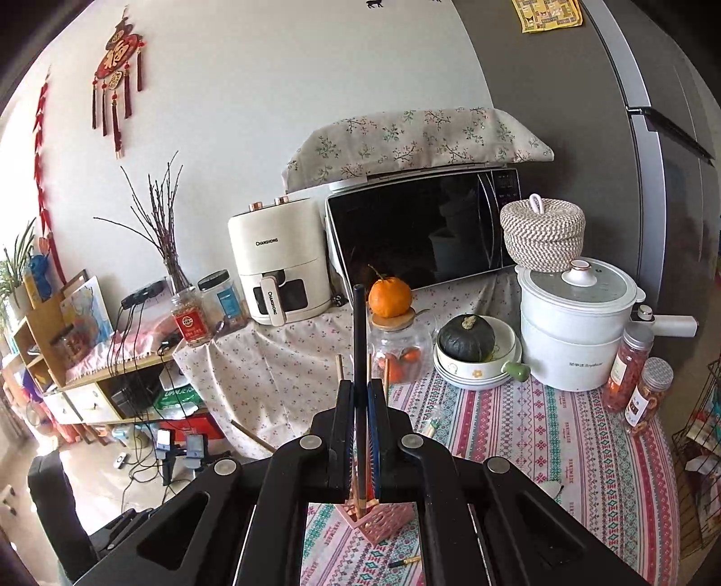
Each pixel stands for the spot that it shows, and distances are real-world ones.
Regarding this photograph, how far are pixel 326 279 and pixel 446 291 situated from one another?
297 millimetres

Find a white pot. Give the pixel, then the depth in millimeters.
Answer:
(576, 324), 311 millimeters

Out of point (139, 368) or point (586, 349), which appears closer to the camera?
point (586, 349)

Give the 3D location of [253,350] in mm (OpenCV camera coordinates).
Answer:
(-282, 87, 674)

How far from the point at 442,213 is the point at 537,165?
0.334 meters

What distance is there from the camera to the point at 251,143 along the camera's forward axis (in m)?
0.689

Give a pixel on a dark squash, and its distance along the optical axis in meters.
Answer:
(466,337), 0.445 meters

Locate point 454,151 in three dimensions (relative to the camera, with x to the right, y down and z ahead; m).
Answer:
(0.186, -0.335, 0.467)

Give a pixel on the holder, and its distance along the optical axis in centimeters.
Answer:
[383, 518], 24.4 centimeters

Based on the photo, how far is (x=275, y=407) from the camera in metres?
0.710

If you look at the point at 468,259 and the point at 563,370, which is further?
the point at 468,259

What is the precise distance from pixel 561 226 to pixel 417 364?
385mm

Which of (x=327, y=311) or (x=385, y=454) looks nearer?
(x=385, y=454)

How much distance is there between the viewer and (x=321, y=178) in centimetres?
44.3

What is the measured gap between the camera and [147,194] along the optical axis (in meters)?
0.684

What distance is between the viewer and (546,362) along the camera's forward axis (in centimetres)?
38.4

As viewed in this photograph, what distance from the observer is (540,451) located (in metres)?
0.309

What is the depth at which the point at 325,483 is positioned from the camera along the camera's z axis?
0.067 m

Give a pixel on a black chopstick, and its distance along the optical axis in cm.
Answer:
[358,333], 14.1 cm

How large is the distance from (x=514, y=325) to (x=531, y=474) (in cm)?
49.8

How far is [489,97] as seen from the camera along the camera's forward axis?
0.662 m
